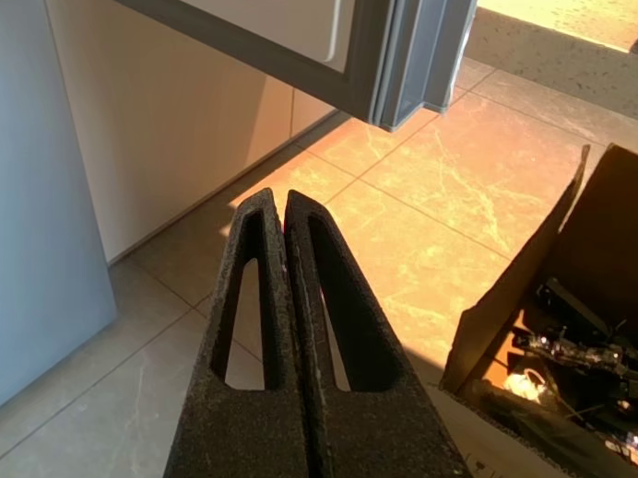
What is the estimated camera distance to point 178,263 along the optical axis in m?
1.321

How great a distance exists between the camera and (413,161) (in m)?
1.623

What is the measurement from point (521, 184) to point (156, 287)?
0.941 m

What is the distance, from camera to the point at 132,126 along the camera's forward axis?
1.033 meters

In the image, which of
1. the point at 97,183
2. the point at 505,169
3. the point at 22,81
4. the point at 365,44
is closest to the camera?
the point at 365,44

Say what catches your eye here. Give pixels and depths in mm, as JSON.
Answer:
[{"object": "tiled floor", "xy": [414, 201], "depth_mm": 1516}]

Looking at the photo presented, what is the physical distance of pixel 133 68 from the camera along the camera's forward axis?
0.967 m

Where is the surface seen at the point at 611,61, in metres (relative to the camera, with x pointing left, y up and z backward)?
(-0.184, 0.114, -0.410)

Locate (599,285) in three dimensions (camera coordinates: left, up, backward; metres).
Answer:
(-0.495, -0.084, -1.156)

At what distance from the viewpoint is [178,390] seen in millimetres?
1094

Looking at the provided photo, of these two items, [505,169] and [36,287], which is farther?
[505,169]

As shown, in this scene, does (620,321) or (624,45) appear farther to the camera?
(620,321)

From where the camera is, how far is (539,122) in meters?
1.777

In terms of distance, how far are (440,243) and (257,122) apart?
1.636 ft

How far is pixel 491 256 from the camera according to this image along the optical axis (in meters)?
1.400

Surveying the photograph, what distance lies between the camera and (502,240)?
1435 mm

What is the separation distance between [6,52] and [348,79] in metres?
0.530

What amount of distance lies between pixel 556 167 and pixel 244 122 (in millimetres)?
845
